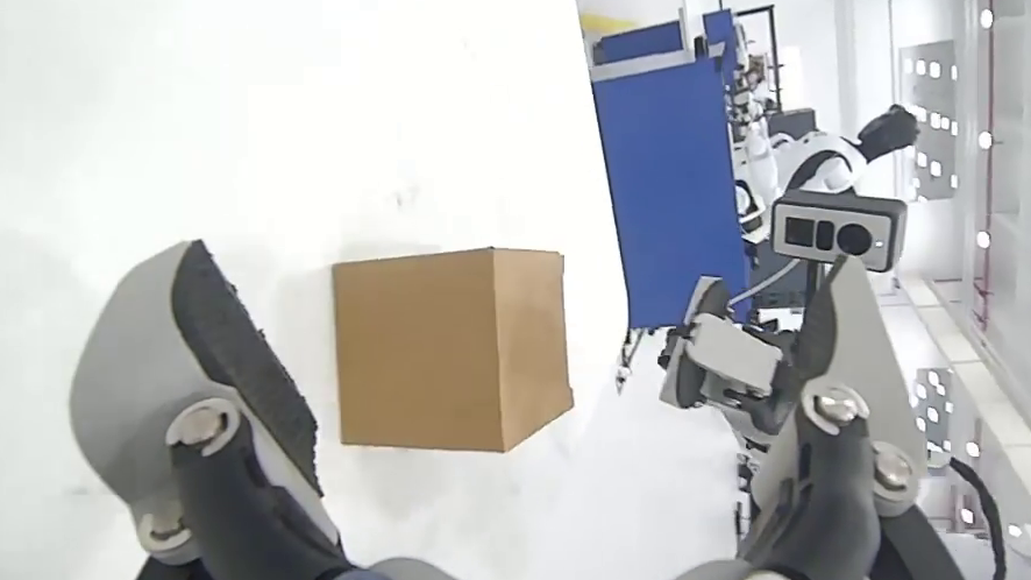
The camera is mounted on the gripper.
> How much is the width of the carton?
Approximately 10.2 cm.
